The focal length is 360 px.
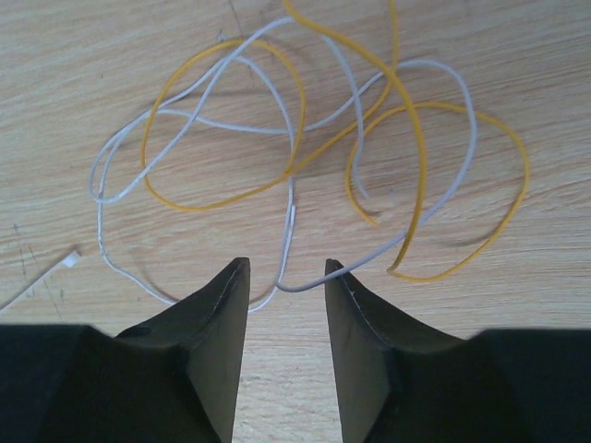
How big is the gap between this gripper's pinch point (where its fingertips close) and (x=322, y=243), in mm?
43

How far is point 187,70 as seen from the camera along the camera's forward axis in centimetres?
18.3

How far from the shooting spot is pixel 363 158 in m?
0.17

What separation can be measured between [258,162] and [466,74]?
10.5 centimetres

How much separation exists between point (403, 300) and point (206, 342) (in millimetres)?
130

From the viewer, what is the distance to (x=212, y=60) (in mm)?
179

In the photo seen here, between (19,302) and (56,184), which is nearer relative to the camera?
(56,184)

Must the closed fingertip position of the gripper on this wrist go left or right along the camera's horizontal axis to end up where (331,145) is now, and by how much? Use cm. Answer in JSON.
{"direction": "right", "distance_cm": 2.2}

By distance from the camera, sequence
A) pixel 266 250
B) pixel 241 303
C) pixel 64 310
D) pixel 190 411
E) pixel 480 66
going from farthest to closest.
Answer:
1. pixel 64 310
2. pixel 266 250
3. pixel 480 66
4. pixel 241 303
5. pixel 190 411

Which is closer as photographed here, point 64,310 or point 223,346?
point 223,346

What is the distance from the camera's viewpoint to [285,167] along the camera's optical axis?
0.600ft

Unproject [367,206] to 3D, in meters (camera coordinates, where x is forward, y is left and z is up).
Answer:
(0.179, -0.034, 0.009)

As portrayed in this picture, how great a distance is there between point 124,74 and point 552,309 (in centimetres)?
24.6

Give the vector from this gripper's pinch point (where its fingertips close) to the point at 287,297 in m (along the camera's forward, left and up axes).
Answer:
(0.048, 0.000, -0.022)

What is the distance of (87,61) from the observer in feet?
0.63

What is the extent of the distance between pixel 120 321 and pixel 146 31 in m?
0.17

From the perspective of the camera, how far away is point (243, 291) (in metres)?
0.13

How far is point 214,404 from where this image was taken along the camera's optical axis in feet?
0.29

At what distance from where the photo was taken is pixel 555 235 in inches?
6.50

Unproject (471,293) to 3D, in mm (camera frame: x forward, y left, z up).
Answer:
(178, -86, -34)

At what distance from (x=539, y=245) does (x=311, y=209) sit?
108mm

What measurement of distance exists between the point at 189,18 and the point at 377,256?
0.492 ft

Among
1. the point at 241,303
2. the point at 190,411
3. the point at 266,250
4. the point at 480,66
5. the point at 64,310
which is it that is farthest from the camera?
the point at 64,310

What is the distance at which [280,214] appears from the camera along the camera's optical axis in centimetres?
18.9

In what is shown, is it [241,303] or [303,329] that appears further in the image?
[303,329]

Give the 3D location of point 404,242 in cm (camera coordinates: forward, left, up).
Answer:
(17.9, -5.2, -0.9)

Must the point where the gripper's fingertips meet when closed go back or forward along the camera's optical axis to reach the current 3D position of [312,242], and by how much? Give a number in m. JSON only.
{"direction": "forward", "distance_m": 0.039}
